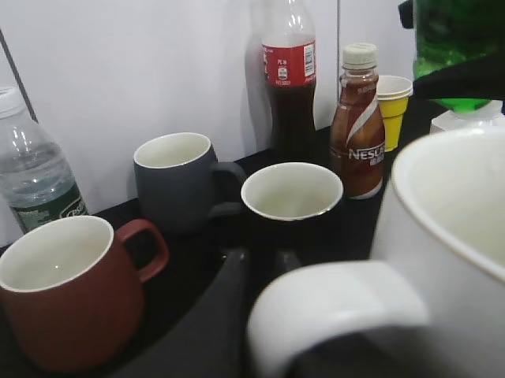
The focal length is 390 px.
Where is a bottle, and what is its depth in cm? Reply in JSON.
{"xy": [358, 134], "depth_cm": 38.5}
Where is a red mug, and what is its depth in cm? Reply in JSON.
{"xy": [72, 294], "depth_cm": 24.1}
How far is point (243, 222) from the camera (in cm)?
30.3
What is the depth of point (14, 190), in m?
0.320
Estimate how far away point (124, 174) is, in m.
0.436
